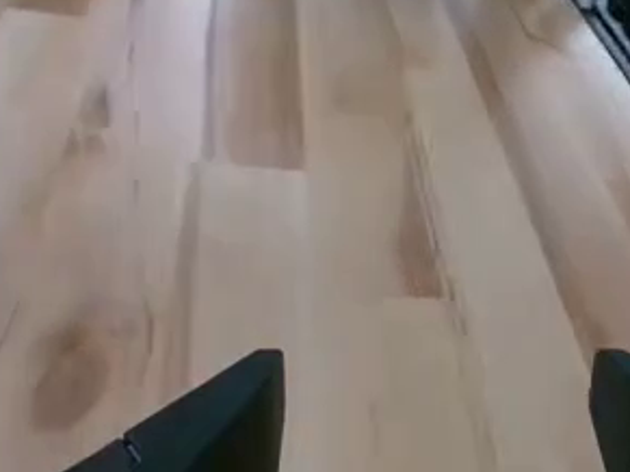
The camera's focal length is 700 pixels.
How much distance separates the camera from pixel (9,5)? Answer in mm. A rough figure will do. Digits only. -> 339
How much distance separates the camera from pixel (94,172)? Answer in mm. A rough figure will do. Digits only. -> 260
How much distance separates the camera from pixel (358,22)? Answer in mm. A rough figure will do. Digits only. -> 379
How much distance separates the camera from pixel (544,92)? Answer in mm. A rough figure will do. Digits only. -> 354
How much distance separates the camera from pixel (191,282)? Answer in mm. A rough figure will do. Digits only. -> 227
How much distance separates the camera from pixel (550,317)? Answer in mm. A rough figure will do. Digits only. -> 234
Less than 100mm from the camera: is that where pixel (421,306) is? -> No.
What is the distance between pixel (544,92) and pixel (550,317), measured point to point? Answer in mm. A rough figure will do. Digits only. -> 162
